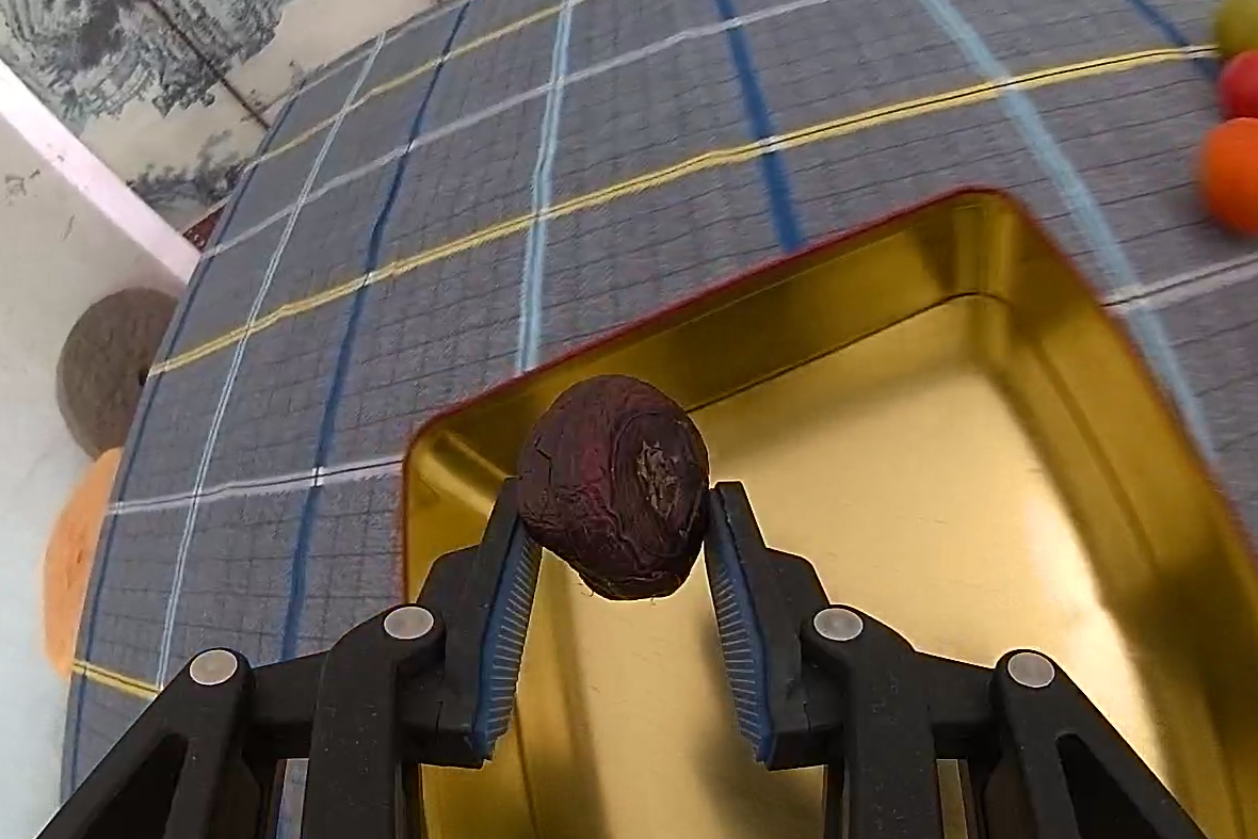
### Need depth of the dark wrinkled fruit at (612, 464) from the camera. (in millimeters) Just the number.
101

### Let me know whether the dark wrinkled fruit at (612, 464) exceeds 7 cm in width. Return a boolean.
False

